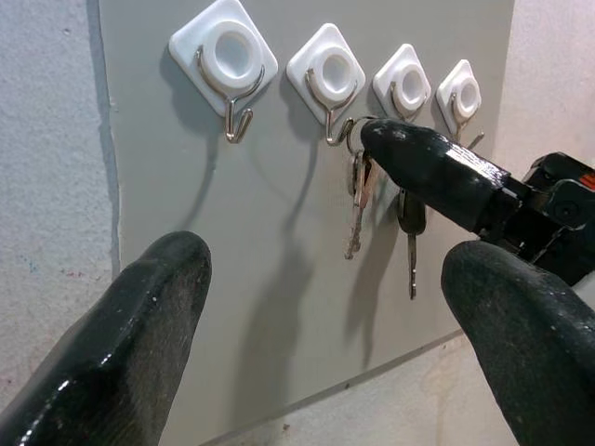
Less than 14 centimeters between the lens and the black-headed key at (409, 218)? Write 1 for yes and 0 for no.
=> 0
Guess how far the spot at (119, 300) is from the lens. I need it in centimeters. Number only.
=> 6.5
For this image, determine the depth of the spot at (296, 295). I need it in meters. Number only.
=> 0.230
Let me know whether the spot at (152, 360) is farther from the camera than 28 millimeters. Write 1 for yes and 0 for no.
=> 1
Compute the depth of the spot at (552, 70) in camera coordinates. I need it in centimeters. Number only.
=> 36.4
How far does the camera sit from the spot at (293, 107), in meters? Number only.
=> 0.204
